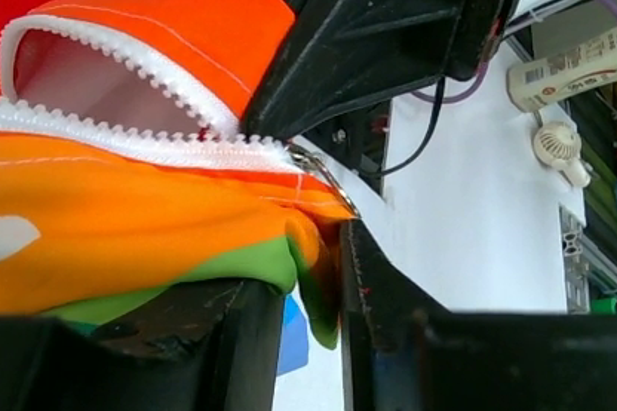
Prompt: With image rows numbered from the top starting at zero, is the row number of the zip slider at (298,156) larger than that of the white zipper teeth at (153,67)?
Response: yes

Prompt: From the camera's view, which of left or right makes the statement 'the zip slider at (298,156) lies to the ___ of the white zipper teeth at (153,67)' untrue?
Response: left

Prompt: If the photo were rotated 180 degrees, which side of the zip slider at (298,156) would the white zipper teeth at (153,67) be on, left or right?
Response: right

